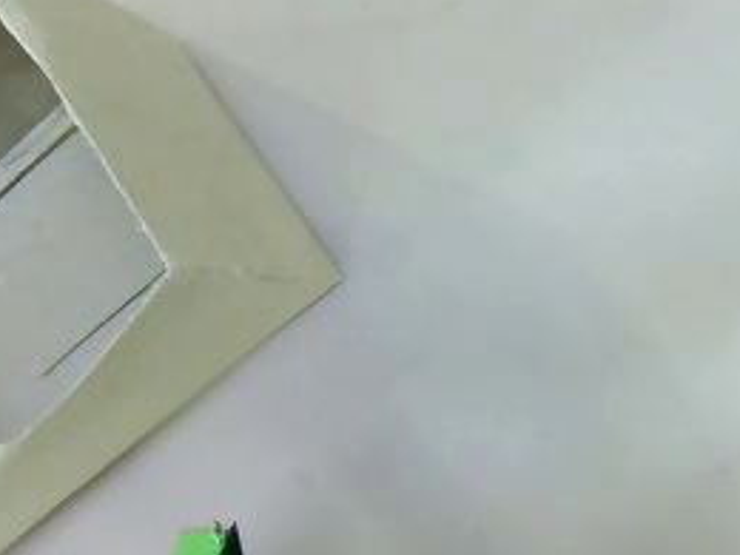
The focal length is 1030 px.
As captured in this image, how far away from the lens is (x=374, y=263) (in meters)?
0.25

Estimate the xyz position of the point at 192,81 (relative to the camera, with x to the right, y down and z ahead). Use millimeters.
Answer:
(-44, -48, 249)

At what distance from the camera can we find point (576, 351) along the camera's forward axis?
9.16 inches

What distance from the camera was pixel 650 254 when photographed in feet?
0.75

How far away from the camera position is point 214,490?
0.25 meters

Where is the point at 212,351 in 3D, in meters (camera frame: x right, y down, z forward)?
(-0.035, 0.016, 0.226)

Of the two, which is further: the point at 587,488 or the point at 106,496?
the point at 106,496

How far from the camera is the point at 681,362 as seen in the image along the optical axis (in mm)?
226

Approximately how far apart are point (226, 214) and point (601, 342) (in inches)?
3.54

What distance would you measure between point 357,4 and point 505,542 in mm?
135

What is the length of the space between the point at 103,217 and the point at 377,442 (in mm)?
92

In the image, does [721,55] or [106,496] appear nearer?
[721,55]

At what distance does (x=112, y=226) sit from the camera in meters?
0.26

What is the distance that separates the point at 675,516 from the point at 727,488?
1.4 centimetres

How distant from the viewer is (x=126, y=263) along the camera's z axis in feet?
0.86

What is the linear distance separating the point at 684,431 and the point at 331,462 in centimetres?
8.4

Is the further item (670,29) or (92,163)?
(92,163)

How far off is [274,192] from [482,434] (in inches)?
2.99

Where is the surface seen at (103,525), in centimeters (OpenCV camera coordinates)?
(-7.1, 6.5, 26.1)

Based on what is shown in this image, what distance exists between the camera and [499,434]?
0.774 feet

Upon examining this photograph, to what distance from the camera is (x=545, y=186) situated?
0.776 feet
